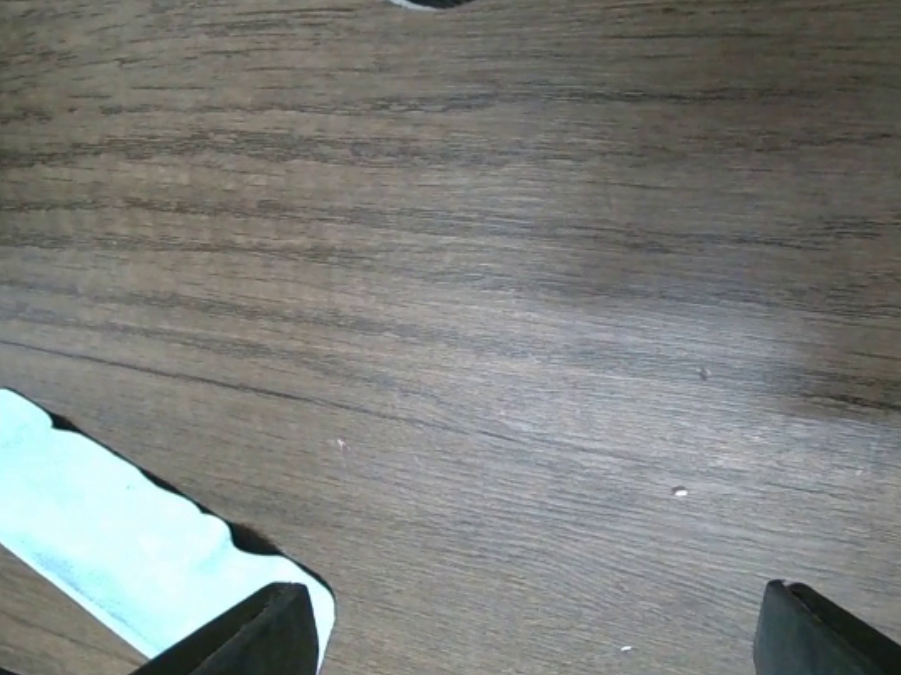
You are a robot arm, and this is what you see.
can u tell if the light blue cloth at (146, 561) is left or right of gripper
Left.
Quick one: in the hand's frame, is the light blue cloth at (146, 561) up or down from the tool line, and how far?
Down: 0.076 meters.
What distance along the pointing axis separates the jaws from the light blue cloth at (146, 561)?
Around 0.101 meters.
